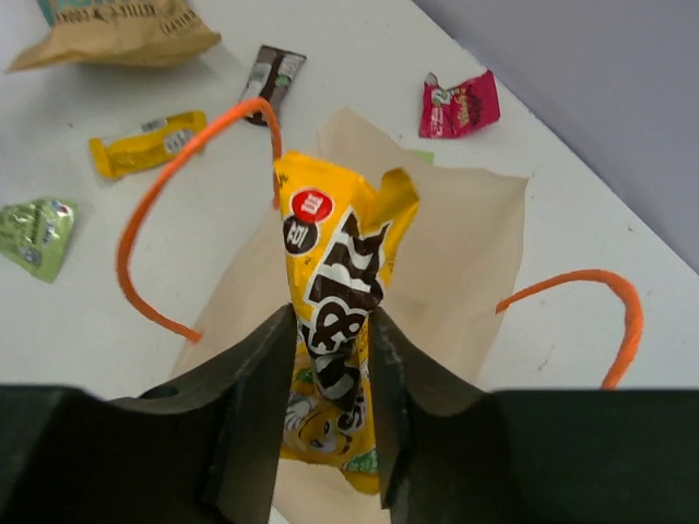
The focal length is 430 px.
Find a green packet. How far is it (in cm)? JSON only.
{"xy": [37, 226], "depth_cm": 45.0}
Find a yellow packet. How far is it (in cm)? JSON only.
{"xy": [144, 150], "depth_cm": 49.8}
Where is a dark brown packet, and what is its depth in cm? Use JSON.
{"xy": [275, 68], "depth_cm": 55.2}
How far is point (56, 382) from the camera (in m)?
0.426
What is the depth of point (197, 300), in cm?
46.2
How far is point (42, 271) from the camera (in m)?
0.456
